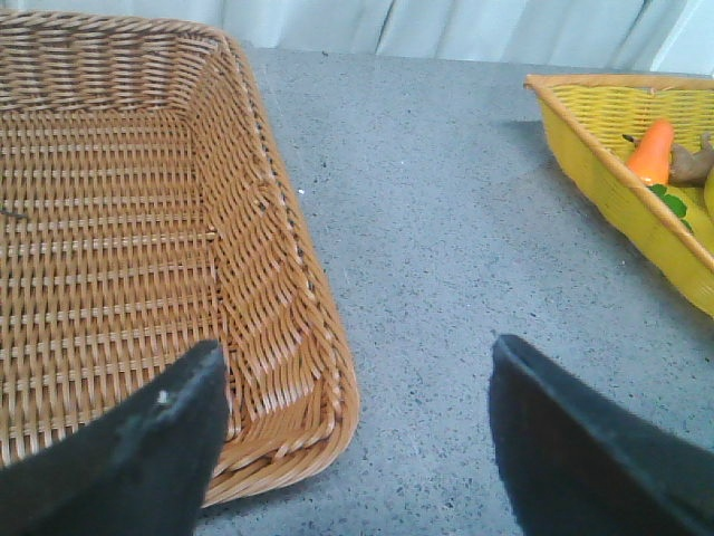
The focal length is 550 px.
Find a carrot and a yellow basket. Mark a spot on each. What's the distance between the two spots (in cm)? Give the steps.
Carrot: pixel (648, 161), depth ~ 47.6 cm
Yellow basket: pixel (588, 108), depth ~ 52.2 cm
Difference in the image plane ~ 6.5 cm
Depth difference = 52.2 - 47.6 = 4.6 cm
Straight-line distance = sqrt(difference in the image plane**2 + depth difference**2) = sqrt(6.5**2 + 4.6**2) = 8.0 cm
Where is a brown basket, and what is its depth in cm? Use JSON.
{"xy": [154, 239], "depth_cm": 32.5}
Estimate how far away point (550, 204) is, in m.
0.47
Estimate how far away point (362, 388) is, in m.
0.30
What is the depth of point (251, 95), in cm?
35.9
